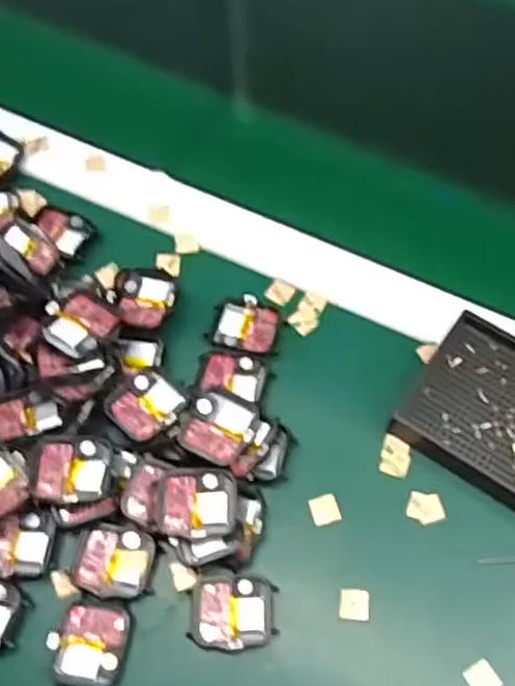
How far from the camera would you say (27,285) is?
41.5cm

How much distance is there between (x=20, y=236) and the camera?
0.46m

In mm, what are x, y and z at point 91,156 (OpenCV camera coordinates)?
(-117, -131, 516)

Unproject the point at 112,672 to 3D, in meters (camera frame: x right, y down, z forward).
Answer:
(-0.077, 0.174, 0.346)

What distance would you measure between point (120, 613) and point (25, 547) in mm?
67

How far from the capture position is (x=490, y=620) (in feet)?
1.15

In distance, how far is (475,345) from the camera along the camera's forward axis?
1.361 feet

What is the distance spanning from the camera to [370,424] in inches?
16.24

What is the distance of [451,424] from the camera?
0.39 meters

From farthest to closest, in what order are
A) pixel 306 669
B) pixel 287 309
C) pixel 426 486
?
pixel 287 309 → pixel 426 486 → pixel 306 669

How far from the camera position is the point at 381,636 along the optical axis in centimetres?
35.2

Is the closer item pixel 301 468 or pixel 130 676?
pixel 130 676

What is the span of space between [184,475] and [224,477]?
2.2 cm

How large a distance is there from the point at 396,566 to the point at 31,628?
204 millimetres

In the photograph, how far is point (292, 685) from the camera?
0.34 meters

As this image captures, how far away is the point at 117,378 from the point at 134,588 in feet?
0.40

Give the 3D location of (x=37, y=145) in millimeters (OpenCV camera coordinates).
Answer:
(-157, -140, 524)

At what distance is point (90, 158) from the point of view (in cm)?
51.6

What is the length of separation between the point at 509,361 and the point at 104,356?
24.8 centimetres

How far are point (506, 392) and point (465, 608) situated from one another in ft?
0.43

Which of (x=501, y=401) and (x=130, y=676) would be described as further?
(x=501, y=401)

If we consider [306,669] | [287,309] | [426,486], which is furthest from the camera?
[287,309]

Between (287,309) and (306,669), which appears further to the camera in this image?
(287,309)
